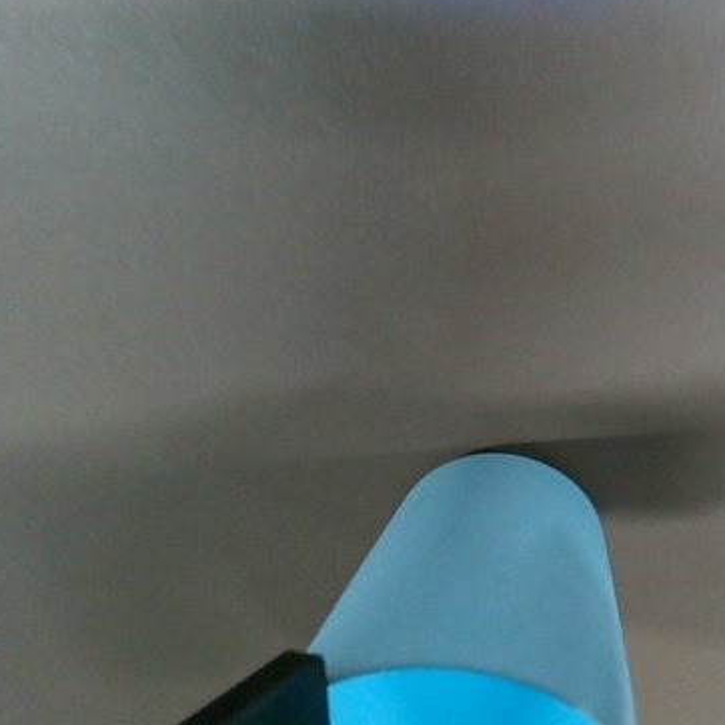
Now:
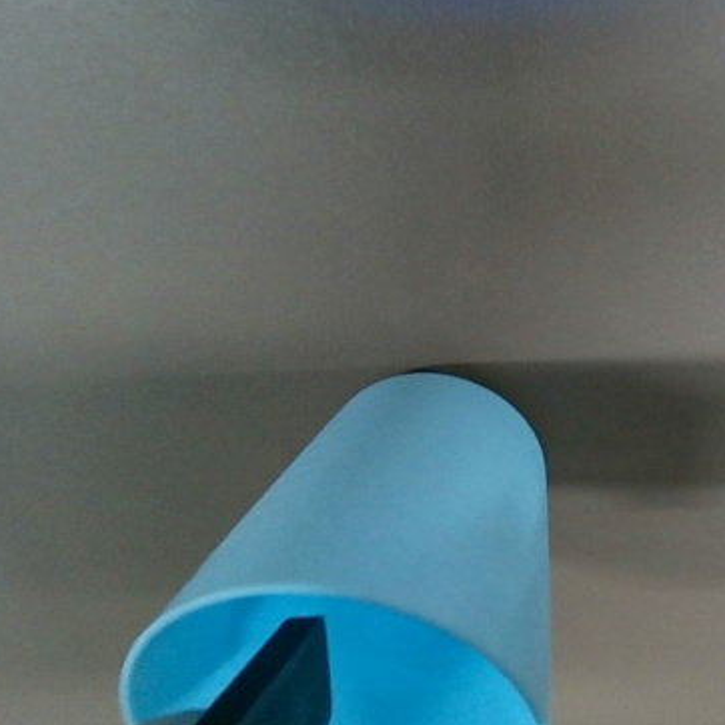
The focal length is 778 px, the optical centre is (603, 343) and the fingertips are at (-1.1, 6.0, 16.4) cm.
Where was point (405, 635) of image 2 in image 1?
[484, 695]
